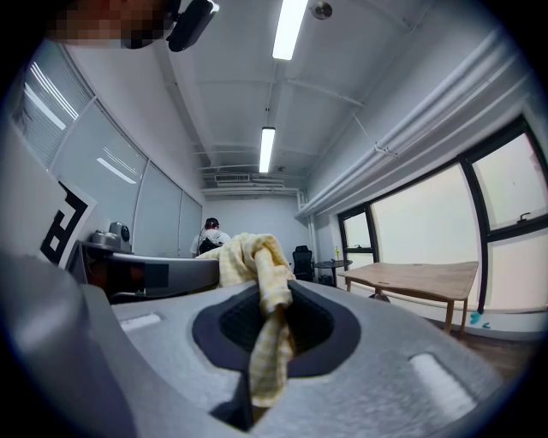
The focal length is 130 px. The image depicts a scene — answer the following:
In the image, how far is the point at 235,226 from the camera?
12.728 ft

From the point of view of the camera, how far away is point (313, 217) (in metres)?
4.030

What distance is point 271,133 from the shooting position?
6.349 ft

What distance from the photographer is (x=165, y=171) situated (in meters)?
1.873

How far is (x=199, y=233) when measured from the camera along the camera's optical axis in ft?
11.104

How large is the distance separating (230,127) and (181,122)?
44.75 inches

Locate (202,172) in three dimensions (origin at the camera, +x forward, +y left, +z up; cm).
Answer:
(360.5, 230.3, 137.2)

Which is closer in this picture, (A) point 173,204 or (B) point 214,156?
(A) point 173,204

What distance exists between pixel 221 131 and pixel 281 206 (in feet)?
9.122

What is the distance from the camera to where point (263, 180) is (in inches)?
152.62

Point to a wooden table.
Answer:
[419, 278]

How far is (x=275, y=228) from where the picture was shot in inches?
159.19

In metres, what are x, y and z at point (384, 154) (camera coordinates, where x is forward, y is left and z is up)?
(1.199, -1.290, 0.744)

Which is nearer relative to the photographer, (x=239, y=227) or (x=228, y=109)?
(x=228, y=109)

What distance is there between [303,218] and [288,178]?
1461 mm

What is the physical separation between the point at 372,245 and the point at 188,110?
4.359 m

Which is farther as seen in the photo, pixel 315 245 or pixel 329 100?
pixel 315 245

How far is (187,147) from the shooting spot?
2578 mm
